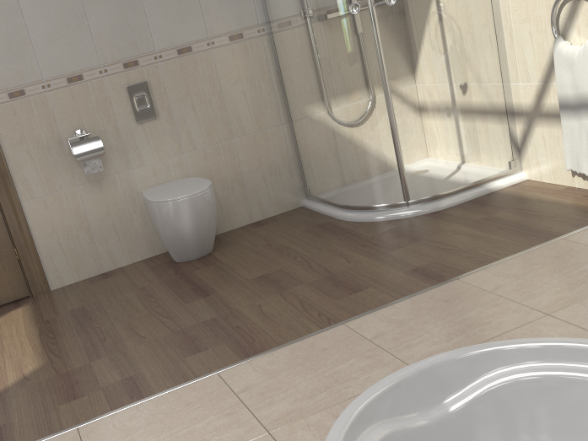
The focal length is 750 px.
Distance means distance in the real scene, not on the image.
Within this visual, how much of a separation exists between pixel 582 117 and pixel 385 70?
35.8 inches

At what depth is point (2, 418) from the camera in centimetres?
258

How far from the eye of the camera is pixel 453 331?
2.48m

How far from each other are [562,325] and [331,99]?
185 centimetres

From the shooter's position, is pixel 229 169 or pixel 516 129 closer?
pixel 516 129

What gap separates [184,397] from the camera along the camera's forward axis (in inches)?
96.1

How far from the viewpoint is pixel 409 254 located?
3283mm

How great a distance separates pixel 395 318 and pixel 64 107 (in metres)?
2.15

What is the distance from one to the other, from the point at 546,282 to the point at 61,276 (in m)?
2.51

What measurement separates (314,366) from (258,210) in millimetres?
2009

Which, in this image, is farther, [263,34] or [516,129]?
[263,34]

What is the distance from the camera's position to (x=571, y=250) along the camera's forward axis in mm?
2924

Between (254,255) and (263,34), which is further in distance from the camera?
(263,34)

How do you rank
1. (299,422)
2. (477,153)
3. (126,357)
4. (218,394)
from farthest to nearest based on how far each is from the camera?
(477,153), (126,357), (218,394), (299,422)

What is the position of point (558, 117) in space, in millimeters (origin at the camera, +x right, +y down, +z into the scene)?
(1243, -483, 3628)

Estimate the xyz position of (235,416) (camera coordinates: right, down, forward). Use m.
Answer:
(-0.18, 0.60, 2.25)

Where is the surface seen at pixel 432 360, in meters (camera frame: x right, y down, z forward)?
(0.42, 0.43, 2.29)

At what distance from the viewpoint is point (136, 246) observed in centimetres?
412

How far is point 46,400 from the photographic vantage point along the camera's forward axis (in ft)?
8.71

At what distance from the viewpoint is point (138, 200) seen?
4.08m

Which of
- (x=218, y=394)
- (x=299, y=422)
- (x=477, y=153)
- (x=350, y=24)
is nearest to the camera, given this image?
(x=299, y=422)

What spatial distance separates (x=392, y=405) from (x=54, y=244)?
2.37 metres

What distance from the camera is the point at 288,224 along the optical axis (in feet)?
13.7
